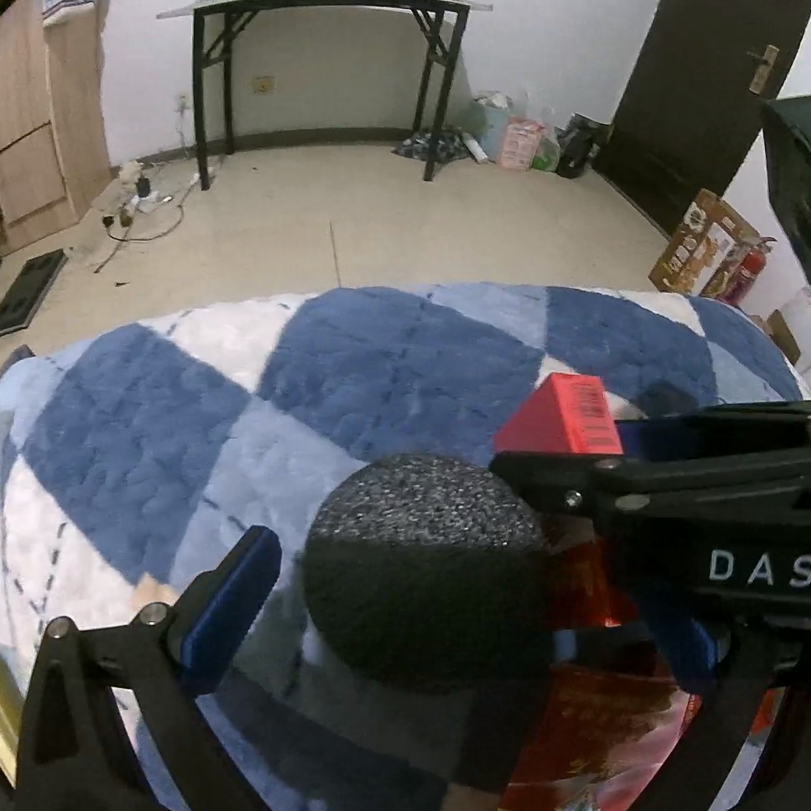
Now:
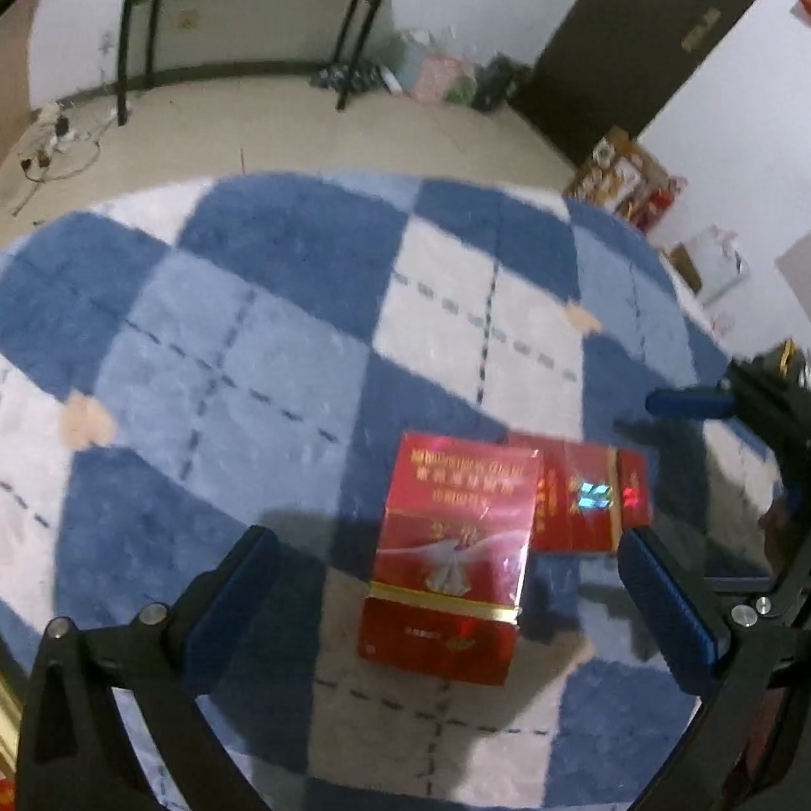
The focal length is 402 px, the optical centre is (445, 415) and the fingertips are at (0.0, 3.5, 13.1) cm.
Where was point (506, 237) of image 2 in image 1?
[648, 372]
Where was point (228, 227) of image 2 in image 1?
[322, 372]
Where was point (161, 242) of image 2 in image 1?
[240, 388]
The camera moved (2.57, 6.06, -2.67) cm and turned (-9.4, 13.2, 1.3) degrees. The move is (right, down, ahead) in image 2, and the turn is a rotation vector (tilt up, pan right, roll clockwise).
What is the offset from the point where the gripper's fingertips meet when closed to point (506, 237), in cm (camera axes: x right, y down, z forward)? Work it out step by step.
In image 1: (648, 372)
Lens distortion: too large to triangulate
Estimated depth ≈ 26.2 cm
Right of the camera ≈ 4.3 cm
Down from the camera ≈ -12.6 cm
From the fingertips = (right, down, depth) - fingertips = (4.3, -12.6, 26.2) - (0.0, 3.5, 13.1) = (4.3, -16.1, 13.1) cm
Between the fingers? no
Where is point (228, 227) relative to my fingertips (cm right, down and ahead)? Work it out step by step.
In image 1: (322, 372)
Lens distortion: too large to triangulate
Estimated depth ≈ 18.5 cm
Right of the camera ≈ -12.3 cm
Down from the camera ≈ -10.7 cm
From the fingertips = (right, down, depth) - fingertips = (-12.3, -10.7, 18.5) - (0.0, 3.5, 13.1) = (-12.3, -14.2, 5.4) cm
Between the fingers? no
